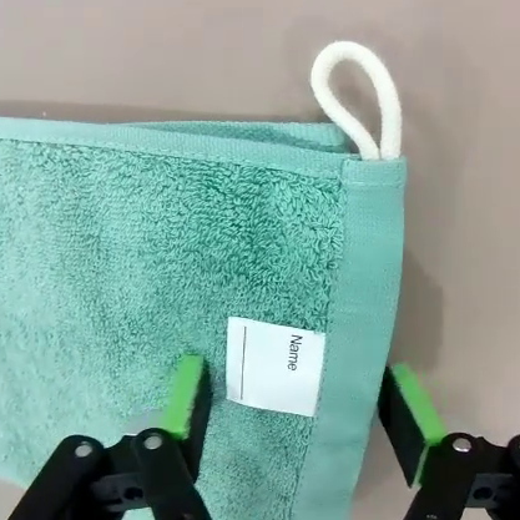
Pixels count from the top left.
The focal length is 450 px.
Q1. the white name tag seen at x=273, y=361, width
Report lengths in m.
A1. 0.03m

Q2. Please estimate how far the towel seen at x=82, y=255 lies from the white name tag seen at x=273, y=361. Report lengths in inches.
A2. 3in

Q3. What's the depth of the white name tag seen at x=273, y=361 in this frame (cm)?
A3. 13cm

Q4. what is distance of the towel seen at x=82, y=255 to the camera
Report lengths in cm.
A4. 13cm

